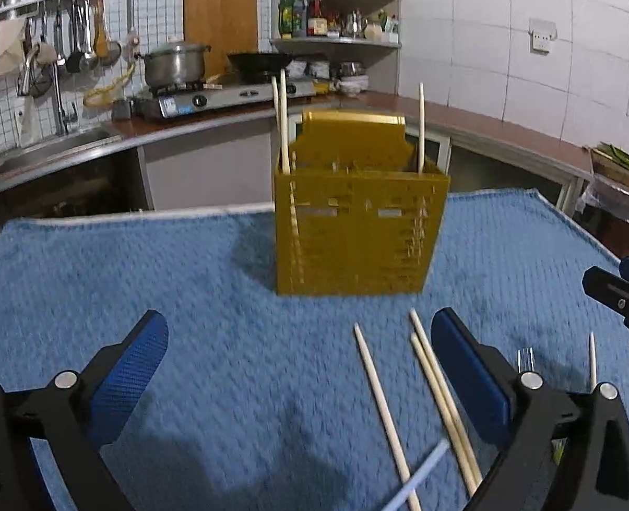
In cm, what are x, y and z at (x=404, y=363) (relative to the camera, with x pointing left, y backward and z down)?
(-7.6, -25.7, 9.3)

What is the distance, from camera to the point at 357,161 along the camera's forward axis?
32.1 cm

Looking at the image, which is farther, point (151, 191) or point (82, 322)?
point (151, 191)

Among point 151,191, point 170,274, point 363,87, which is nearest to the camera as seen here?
point 170,274

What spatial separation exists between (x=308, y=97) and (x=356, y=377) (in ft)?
4.521

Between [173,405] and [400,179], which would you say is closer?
[173,405]

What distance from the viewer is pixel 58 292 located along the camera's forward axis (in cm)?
28.4

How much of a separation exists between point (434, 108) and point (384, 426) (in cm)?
151.1

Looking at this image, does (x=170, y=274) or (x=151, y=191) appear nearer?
(x=170, y=274)

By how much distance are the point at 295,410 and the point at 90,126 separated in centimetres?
139.3

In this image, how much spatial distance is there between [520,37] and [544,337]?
1548 mm

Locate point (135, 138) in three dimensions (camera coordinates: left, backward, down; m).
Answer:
(0.539, -0.817, -0.343)

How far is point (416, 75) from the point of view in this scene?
1.557m

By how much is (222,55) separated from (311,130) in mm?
1462

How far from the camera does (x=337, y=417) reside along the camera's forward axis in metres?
0.216

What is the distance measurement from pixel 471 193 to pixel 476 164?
62.4 cm

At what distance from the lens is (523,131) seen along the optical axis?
1143mm

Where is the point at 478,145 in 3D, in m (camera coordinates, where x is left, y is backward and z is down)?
(-0.583, -0.984, -0.371)

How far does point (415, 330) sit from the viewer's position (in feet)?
0.939

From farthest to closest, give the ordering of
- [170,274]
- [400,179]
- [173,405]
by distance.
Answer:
1. [170,274]
2. [400,179]
3. [173,405]

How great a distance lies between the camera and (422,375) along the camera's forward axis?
246 millimetres

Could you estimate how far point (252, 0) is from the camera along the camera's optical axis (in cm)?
130.6

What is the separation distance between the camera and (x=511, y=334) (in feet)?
0.909
